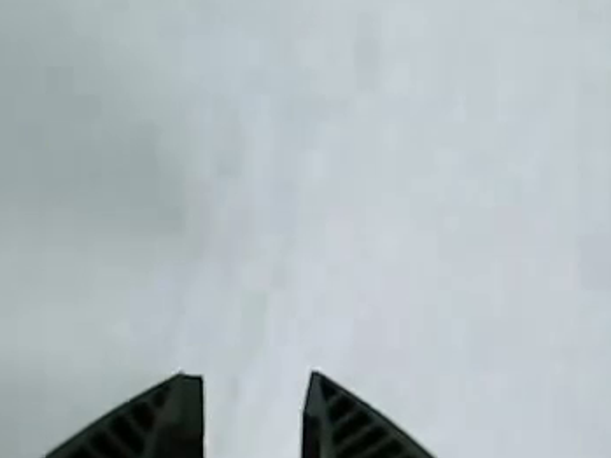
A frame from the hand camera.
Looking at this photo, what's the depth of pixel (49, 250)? 16.1 centimeters.
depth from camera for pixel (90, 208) 16.1 centimeters.
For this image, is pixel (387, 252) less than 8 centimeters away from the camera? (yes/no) No.
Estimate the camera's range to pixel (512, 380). 16.7 centimeters.
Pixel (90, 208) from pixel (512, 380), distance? 9.5 centimeters.
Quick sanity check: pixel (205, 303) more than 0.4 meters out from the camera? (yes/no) No.
